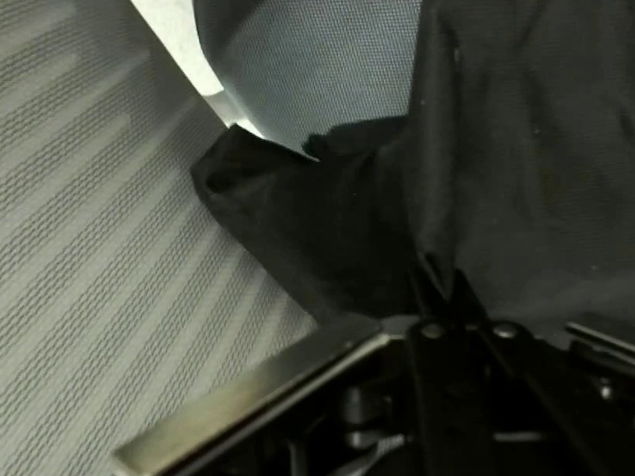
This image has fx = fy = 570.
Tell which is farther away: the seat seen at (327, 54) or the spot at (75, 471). seat seen at (327, 54)
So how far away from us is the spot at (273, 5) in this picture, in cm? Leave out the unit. 42.0
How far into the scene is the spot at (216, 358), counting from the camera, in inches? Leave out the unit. 10.6
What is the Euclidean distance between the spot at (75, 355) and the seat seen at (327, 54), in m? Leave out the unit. 0.285
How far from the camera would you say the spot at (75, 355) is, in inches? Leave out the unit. 8.9
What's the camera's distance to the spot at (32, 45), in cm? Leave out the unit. 25.5
